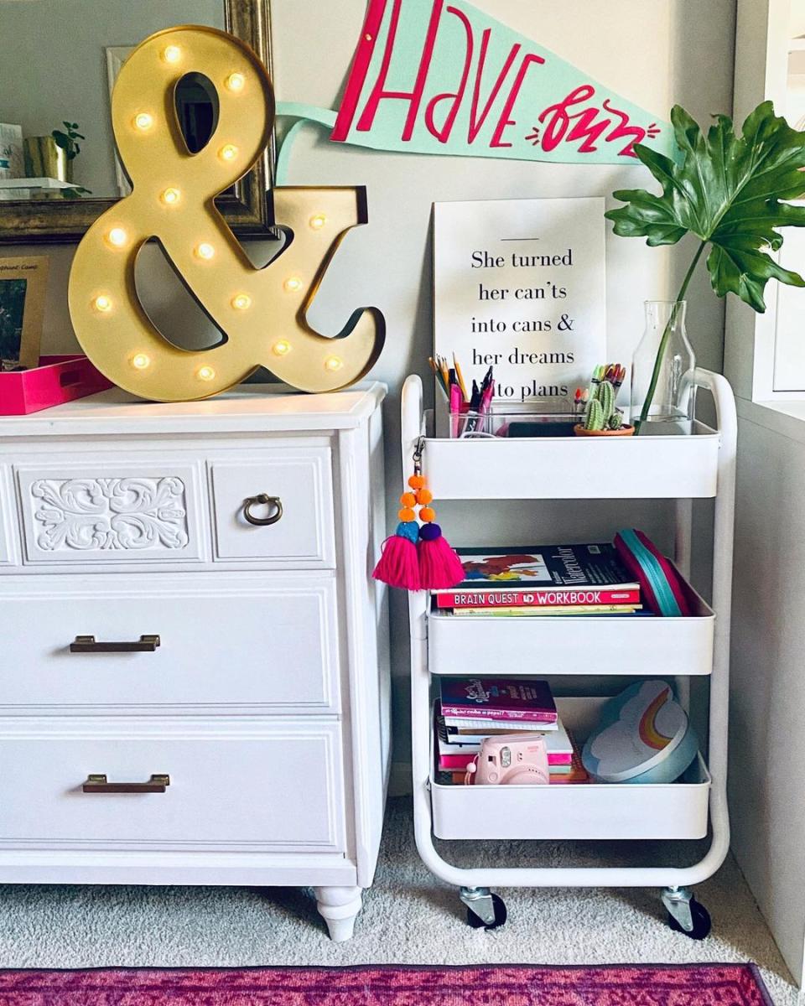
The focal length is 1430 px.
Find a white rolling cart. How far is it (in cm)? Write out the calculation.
Position in the image: (570, 655)
Opposite edges: (570, 884), (590, 438)
Span in pixels = √((590 − 570)² + (884 − 438)²) = 446 px
Actual span ≈ 59.9 cm
Depth = focal length × actual span / span in pixels = 1430 × 59.9 / 446 = 192.1 cm
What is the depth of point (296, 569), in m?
1.84
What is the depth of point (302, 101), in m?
2.11
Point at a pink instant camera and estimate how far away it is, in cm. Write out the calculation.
Position in the image: (510, 761)
Opposite edges: (467, 769), (547, 755)
Span in pixels = √((547 − 467)² + (769 − 755)²) = 81 px
Actual span ≈ 11.1 cm
Depth = focal length × actual span / span in pixels = 1430 × 11.1 / 81 = 196.0 cm
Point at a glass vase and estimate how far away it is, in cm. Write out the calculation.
Position in the image: (663, 371)
Opposite edges: (661, 432), (666, 301)
Span in pixels = √((666 − 661)² + (432 − 301)²) = 131 px
Actual span ≈ 18.2 cm
Depth = focal length × actual span / span in pixels = 1430 × 18.2 / 131 = 198.7 cm
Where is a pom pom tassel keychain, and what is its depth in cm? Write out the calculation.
Position in the image: (418, 542)
Opposite edges: (418, 439), (421, 588)
Span in pixels = √((421 − 418)² + (588 − 439)²) = 149 px
Actual span ≈ 19.5 cm
Depth = focal length × actual span / span in pixels = 1430 × 19.5 / 149 = 187.1 cm
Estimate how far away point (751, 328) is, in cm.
203.0
